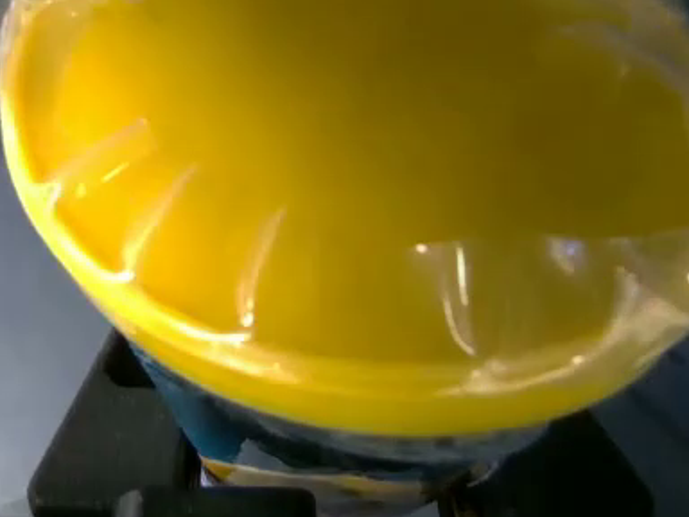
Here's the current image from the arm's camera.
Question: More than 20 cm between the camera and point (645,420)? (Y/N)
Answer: Y

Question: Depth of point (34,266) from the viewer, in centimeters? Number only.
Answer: 27.5

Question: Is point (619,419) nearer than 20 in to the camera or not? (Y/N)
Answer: Y

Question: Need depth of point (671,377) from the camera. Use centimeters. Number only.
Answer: 24.7

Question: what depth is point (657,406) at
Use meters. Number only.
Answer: 0.262

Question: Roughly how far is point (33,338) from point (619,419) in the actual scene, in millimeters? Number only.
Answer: 257

